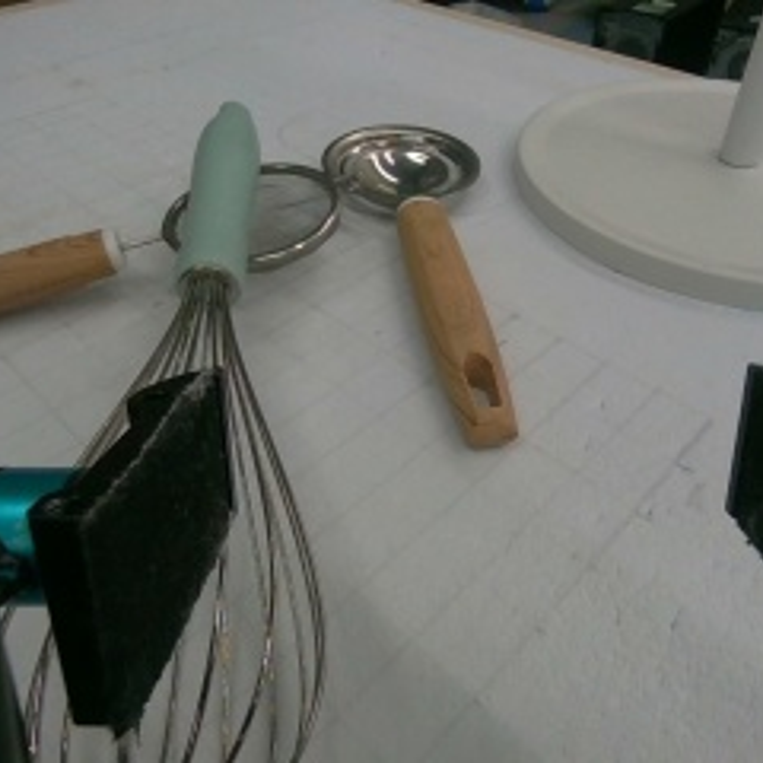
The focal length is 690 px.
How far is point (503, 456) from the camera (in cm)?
20.4
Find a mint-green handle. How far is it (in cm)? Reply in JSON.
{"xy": [211, 230], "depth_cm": 21.8}
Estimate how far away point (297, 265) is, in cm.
27.8
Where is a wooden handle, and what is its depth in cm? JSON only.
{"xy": [462, 344], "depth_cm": 21.7}
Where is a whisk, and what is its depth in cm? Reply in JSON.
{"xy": [249, 659], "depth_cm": 16.0}
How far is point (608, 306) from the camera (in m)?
0.256
